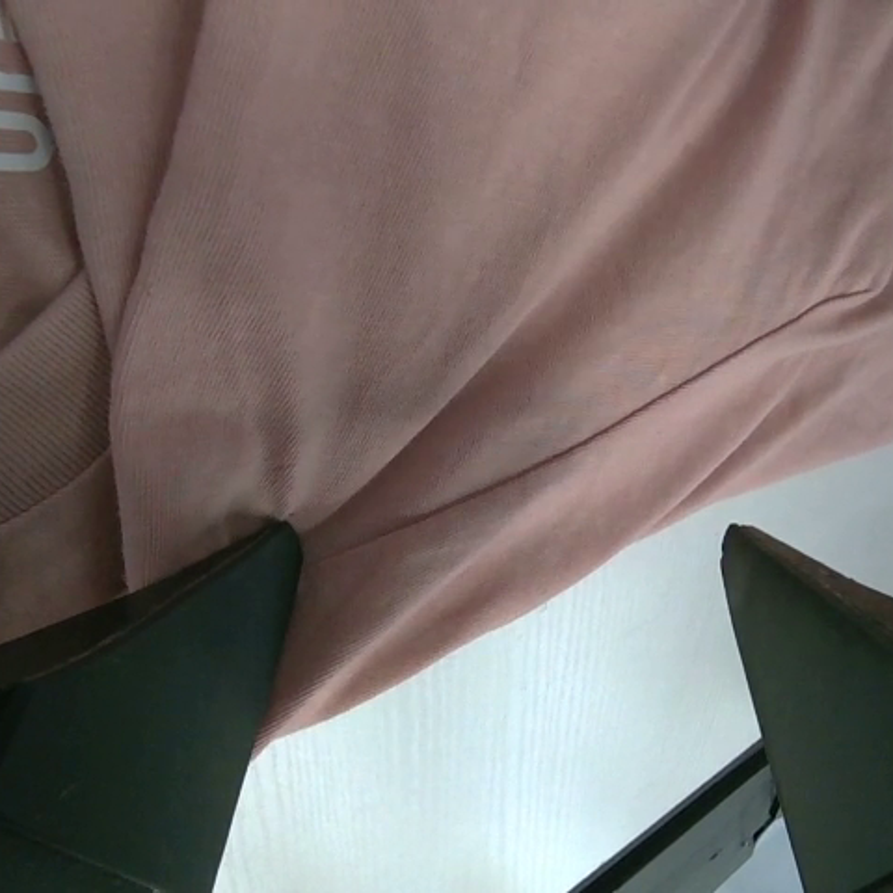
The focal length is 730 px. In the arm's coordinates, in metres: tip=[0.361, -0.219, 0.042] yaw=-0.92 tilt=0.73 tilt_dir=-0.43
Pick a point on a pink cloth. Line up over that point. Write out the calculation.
Pink cloth: at (467, 289)
Where the gripper would land: (449, 516)
Error right in the image ≈ 0.010 m
Error up in the image ≈ 0.048 m
Image right, in the arm's axes = (cos(yaw), sin(yaw)) = (cos(-0.92), sin(-0.92)) = (0.606, -0.796)
Image up, in the arm's axes = (-sin(yaw), cos(yaw)) = (0.796, 0.606)
Move = error right · image right + error up · image up = 0.010 · (0.606, -0.796) + 0.048 · (0.796, 0.606) = (0.044, 0.021) m
Goal = tip + move = (0.361, -0.219) + (0.044, 0.021) = (0.405, -0.198) m
Length of the move = √(0.044² + 0.021²) = 0.049 m
Lined up already (within 0.02 m)? 0.049 ≥ 0.02, so no
